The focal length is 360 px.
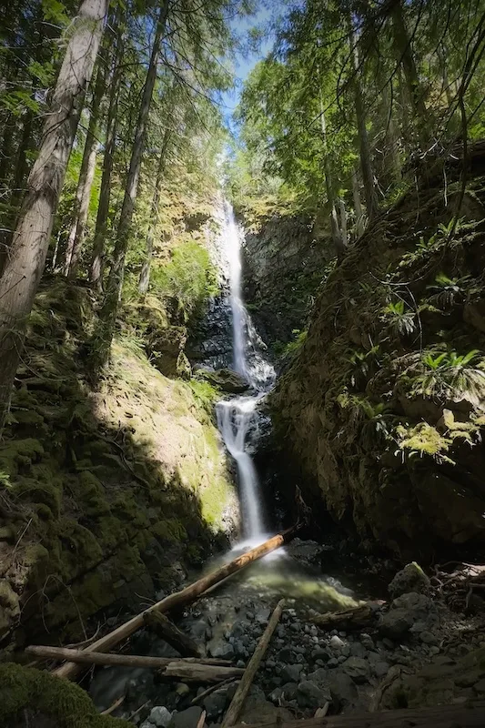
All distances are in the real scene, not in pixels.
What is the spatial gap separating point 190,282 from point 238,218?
7.58 meters

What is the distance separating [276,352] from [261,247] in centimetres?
551

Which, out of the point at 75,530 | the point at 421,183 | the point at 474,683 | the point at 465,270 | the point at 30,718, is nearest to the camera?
the point at 30,718

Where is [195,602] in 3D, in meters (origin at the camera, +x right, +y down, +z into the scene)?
(-0.66, 3.32, 5.00)

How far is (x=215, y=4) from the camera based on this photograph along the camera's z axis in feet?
24.2

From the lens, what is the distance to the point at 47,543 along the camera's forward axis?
381 cm

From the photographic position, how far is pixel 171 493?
6336 millimetres

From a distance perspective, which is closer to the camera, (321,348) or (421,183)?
(421,183)

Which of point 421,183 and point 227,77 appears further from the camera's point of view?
point 227,77

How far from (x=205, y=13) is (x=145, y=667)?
11318 millimetres

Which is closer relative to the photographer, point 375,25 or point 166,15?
point 375,25

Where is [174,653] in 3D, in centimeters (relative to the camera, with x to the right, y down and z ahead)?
(-74, 313, 390)

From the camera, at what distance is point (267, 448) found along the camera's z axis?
32.0 ft

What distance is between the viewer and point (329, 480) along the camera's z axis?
23.4 ft

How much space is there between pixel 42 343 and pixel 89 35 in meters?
4.00

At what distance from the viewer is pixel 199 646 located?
4.05 m

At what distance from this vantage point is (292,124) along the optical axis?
732cm

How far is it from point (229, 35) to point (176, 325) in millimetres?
7014

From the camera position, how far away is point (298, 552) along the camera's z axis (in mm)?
6988

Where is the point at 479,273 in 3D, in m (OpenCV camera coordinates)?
(3.46, -1.32, 5.27)

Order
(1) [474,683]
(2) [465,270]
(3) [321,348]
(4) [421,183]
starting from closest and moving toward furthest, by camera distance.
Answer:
(1) [474,683] < (2) [465,270] < (4) [421,183] < (3) [321,348]

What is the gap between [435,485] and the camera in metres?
4.75

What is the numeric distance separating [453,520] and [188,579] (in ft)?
13.0
